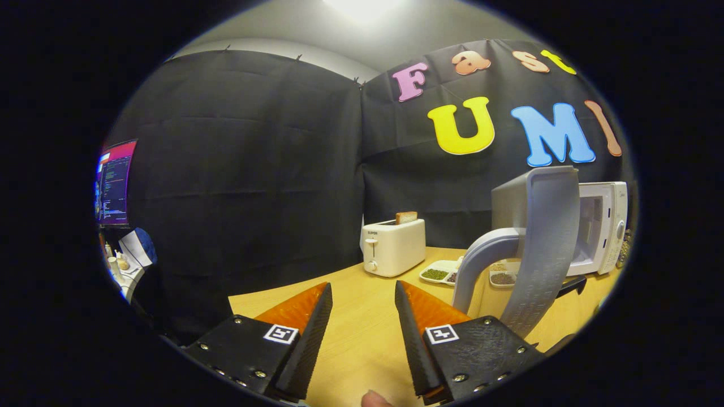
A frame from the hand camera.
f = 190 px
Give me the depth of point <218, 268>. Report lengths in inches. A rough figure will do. about 21 in
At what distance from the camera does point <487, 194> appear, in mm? about 597 mm
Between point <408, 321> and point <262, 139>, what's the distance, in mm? about 858 mm
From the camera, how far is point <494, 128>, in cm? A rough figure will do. about 53 cm
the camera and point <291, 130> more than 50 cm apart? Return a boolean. true
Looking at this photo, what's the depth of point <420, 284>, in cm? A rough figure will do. about 42 cm
